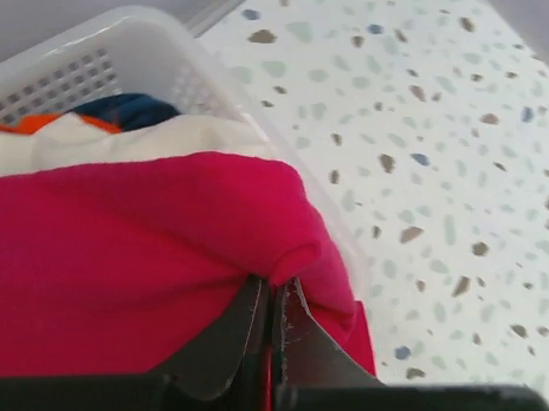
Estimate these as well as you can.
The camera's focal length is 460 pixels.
1. distance from camera to the spot at pixel (361,131)?
That's 0.452 m.
2. Estimate the camera's range to the spot at pixel (386,52).
Estimated at 0.476 m.
3. Determine whether the spot at pixel (360,188) is positioned at a distance of less than 0.2 m from the camera. Answer yes or no.
no
4. Less than 0.9 m between the lens and the spot at pixel (312,24)? Answer yes or no.
yes
5. Depth to the spot at pixel (223,254), please.
It's roughly 0.140 m from the lens.
6. ok so the spot at pixel (424,199) and the spot at pixel (144,278), which one is further away from the camera in this shot
That would be the spot at pixel (424,199).
7. Now find how far the spot at pixel (424,199) is from the spot at pixel (386,52).
Around 0.159 m, point to point.
